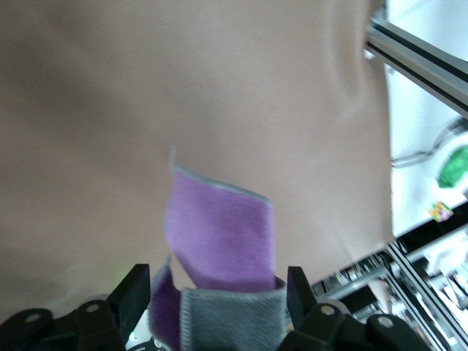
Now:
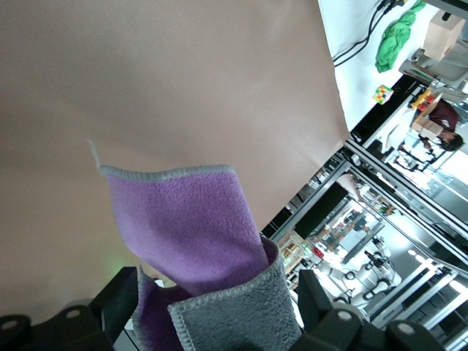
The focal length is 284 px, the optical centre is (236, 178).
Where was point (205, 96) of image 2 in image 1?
[264, 153]
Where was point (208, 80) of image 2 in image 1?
[271, 140]
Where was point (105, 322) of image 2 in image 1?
on the gripper
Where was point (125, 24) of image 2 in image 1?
[222, 78]
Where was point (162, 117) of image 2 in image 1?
[222, 158]
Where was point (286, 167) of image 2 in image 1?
[318, 248]
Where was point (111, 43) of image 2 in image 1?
[206, 88]
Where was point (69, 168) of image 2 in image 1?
[132, 172]
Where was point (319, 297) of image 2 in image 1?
on the gripper
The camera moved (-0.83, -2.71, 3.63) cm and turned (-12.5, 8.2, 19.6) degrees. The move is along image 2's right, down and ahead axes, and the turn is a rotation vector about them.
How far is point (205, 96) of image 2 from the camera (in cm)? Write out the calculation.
Match in image 1: (264, 153)
Lens distortion: small
With the camera's turn undone = (264, 153) rotated by (12.5, -8.2, -19.6) degrees = (203, 88)
Disparity in y = 88 - 96 = -8 px, too small to triangulate
Estimated depth: about 57.7 cm
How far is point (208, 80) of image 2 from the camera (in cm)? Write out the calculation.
Match in image 1: (271, 140)
Lens distortion: small
With the camera's turn undone = (271, 140) rotated by (12.5, -8.2, -19.6) degrees = (205, 72)
Disparity in y = 72 - 80 = -8 px, too small to triangulate
Estimated depth: about 55.2 cm
